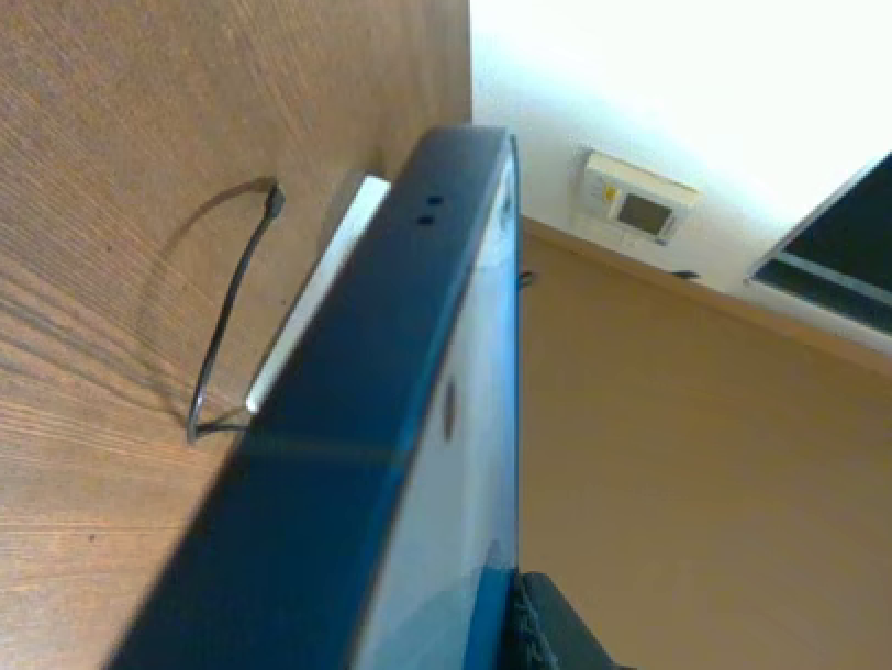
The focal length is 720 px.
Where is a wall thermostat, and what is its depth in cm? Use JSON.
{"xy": [629, 198], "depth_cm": 78.7}
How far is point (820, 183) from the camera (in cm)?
64.8
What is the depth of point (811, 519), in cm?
86.3
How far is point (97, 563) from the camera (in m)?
0.413
